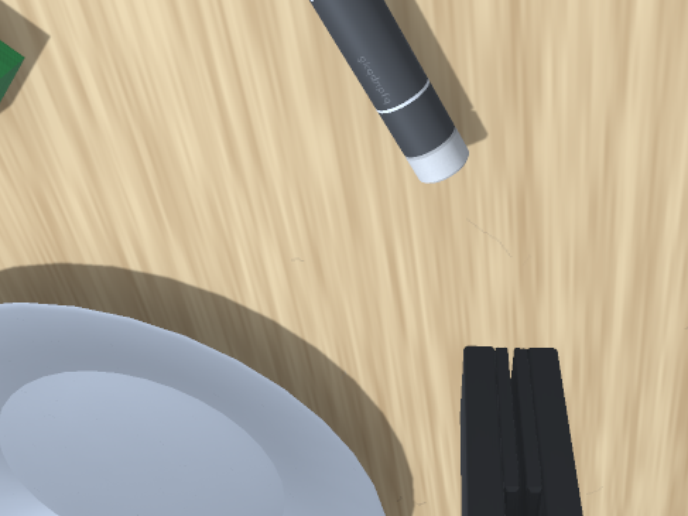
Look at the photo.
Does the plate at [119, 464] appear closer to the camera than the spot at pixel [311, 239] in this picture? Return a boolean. False
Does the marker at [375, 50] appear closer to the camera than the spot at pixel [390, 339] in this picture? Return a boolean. True
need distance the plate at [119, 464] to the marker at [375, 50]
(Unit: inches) Around 8.9 in
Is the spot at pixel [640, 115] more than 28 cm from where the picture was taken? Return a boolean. False
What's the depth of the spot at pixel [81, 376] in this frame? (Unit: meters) Around 0.328 m
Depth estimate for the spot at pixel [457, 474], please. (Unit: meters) Around 0.326 m
